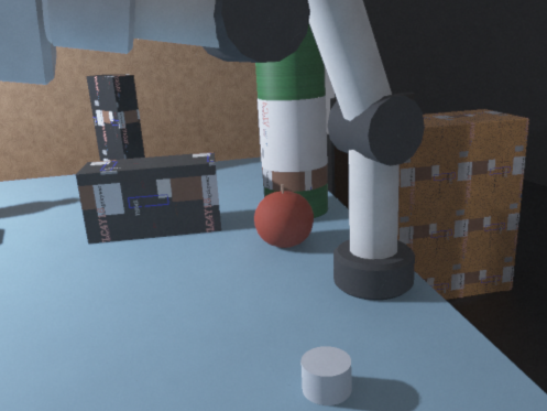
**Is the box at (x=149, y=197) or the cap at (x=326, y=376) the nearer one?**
the cap

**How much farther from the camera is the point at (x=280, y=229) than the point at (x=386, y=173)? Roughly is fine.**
5in

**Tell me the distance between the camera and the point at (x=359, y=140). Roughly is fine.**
17in

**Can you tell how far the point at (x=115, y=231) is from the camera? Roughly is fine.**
25in

